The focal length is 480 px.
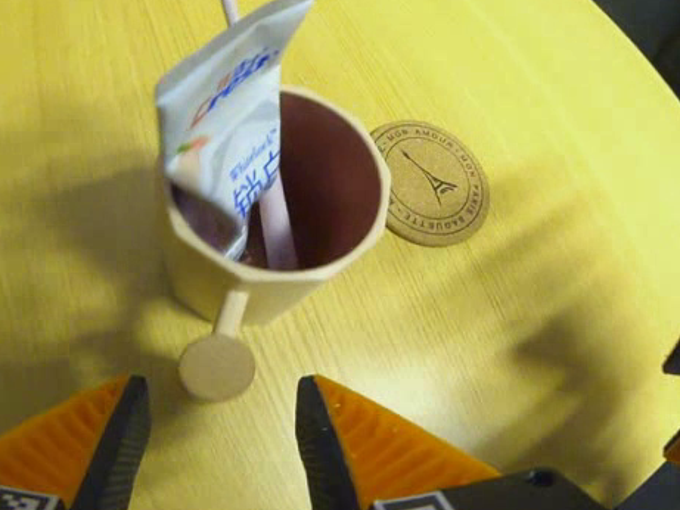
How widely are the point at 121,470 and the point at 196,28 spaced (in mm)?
297

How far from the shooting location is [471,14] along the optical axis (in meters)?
0.378

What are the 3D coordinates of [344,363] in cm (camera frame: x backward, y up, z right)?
(-23.4, -6.2, 0.4)

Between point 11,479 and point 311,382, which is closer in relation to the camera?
point 11,479

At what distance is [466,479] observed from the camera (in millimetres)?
98

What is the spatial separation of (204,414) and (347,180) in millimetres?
136

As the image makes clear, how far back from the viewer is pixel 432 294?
263 millimetres

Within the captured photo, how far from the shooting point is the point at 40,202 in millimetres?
203

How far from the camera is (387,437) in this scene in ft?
0.389

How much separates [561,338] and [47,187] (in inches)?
12.76

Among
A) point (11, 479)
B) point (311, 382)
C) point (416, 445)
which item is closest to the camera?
point (11, 479)

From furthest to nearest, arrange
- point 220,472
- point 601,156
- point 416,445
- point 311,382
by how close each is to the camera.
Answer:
point 601,156 > point 220,472 > point 311,382 > point 416,445

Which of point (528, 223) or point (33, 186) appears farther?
point (528, 223)

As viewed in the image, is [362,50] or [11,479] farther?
[362,50]

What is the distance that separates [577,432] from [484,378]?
10.0 cm

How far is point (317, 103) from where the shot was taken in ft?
0.506

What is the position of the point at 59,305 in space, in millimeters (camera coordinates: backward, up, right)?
(-193, -32, -129)

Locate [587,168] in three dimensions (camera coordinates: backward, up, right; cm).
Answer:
(-35.2, 7.0, 21.1)

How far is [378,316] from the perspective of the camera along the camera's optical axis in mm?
248

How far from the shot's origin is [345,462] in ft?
0.350

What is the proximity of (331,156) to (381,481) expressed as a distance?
126 millimetres

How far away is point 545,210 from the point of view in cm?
31.6

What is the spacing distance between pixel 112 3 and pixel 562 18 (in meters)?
0.478
